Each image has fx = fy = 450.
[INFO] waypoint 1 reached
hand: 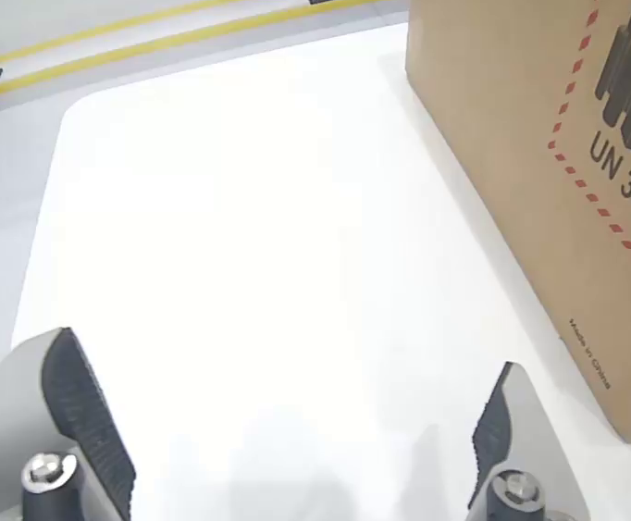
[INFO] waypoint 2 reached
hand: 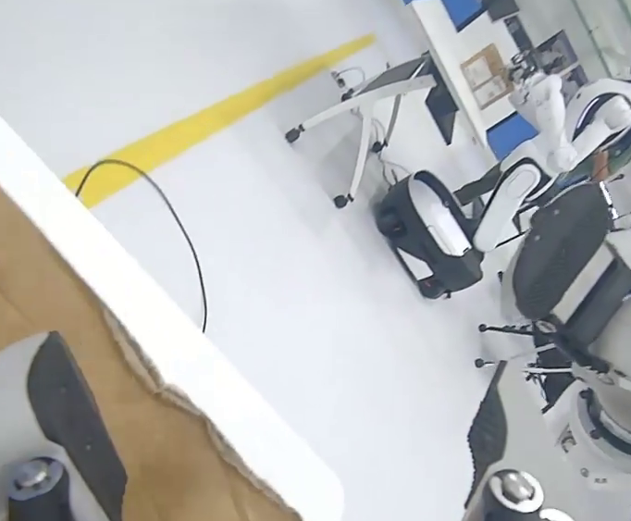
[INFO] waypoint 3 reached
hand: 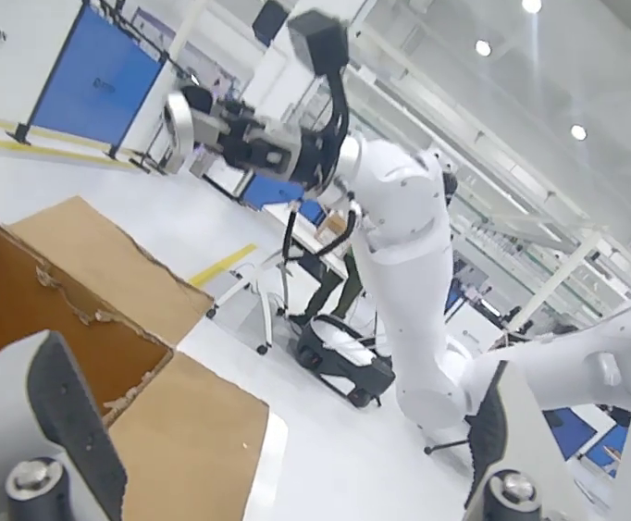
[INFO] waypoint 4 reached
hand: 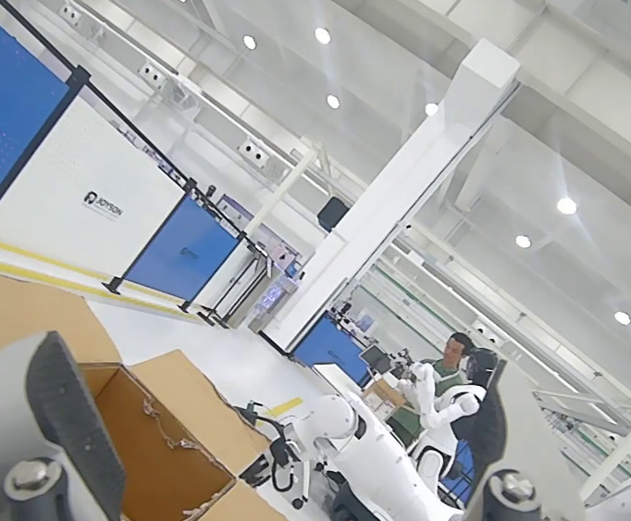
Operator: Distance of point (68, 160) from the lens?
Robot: 261 cm.
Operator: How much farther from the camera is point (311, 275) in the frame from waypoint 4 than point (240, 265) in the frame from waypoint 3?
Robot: 309 cm.
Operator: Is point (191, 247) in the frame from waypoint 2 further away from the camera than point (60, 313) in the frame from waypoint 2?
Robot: Yes.
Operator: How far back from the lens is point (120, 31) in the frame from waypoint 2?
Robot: 170 cm.
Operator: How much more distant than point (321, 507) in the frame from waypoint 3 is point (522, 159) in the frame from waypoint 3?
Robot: 607 cm.
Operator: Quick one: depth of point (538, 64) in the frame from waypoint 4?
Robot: 737 cm.
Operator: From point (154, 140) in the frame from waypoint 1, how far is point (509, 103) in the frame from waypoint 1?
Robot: 25 cm.
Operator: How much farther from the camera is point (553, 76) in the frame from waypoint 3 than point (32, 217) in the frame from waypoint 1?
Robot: 636 cm.
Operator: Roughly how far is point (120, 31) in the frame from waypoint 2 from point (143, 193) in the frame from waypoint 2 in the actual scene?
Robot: 72 cm.
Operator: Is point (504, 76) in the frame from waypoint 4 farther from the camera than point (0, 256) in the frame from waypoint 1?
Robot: Yes.
